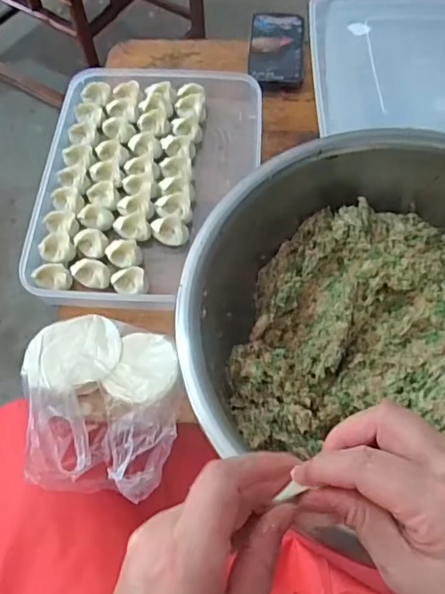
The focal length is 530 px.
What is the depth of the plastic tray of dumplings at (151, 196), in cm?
66.6
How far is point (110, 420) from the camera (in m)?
0.498
